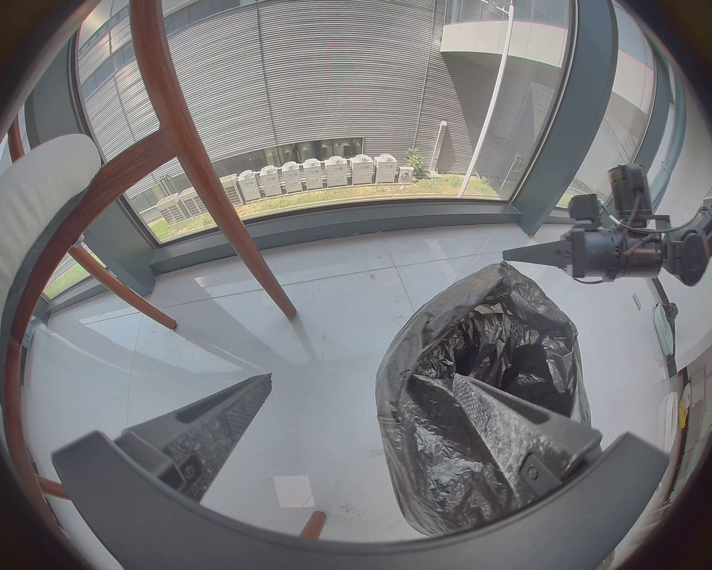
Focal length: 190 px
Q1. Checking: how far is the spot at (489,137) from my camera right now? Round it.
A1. approx. 45 centimetres

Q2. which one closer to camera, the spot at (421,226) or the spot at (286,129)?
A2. the spot at (286,129)

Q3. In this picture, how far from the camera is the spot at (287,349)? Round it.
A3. approx. 38 centimetres

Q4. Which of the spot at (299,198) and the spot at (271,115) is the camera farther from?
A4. the spot at (299,198)

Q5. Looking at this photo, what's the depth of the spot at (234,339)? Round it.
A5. approx. 39 centimetres

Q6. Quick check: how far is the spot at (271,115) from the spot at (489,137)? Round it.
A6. approx. 64 centimetres

